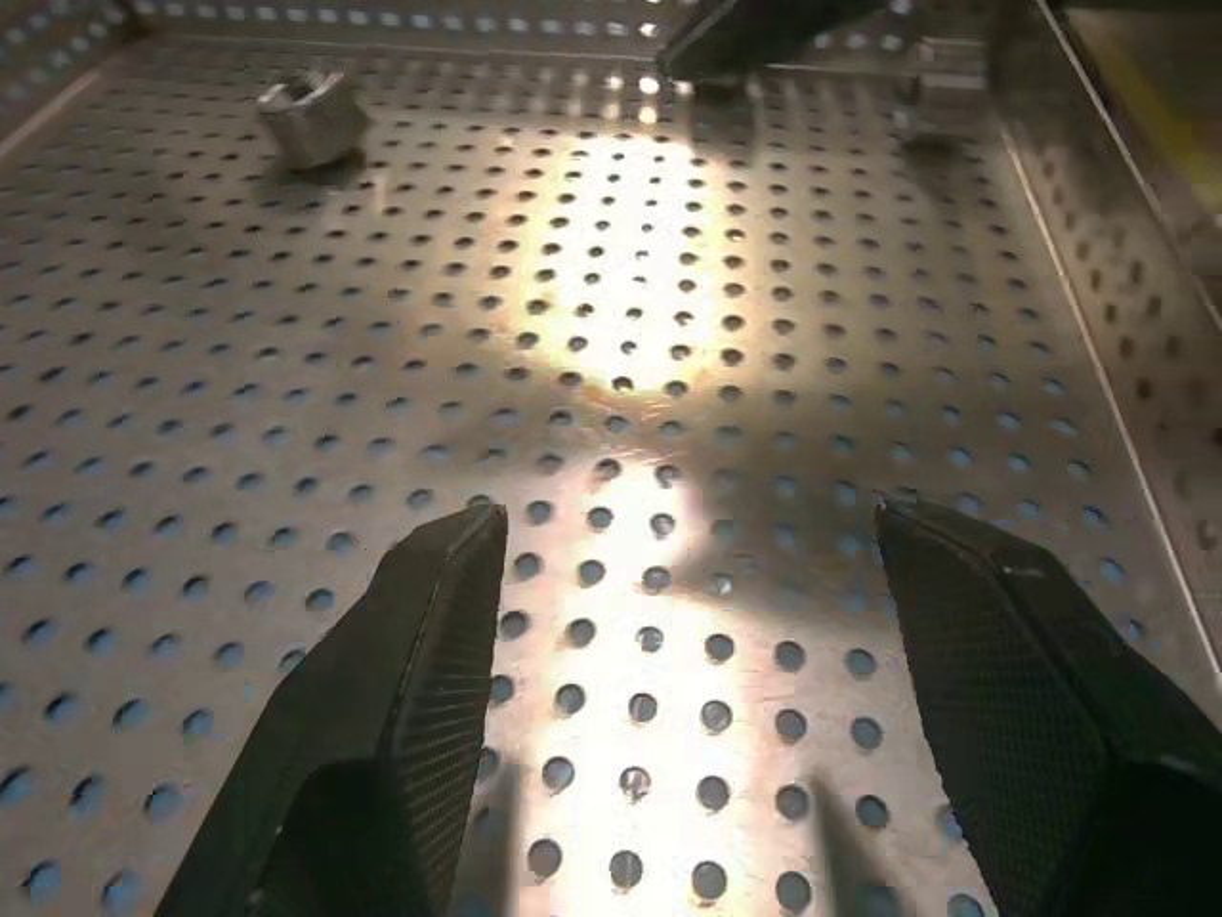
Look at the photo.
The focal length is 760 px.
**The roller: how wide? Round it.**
3 centimetres

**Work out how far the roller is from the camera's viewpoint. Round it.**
28 centimetres

